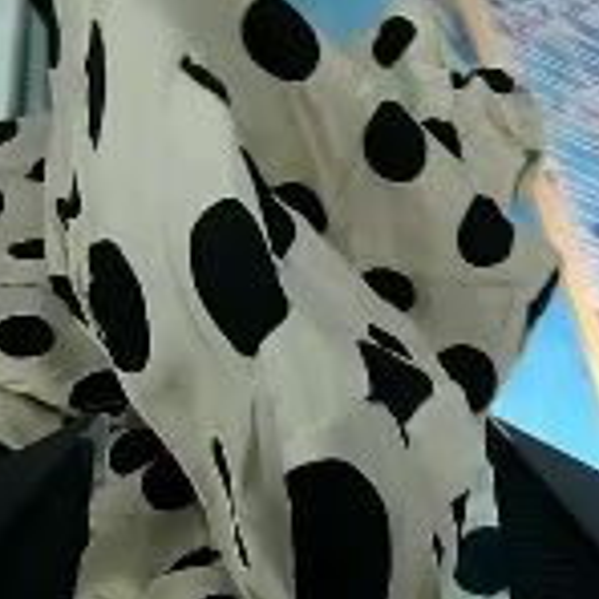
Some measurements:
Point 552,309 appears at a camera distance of 436 mm.
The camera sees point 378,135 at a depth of 371 mm.
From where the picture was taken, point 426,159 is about 375 mm away.
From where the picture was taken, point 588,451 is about 390 mm away.
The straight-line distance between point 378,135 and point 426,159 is 22 mm.
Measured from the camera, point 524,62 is 527 mm away.
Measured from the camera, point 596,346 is 421 mm away.
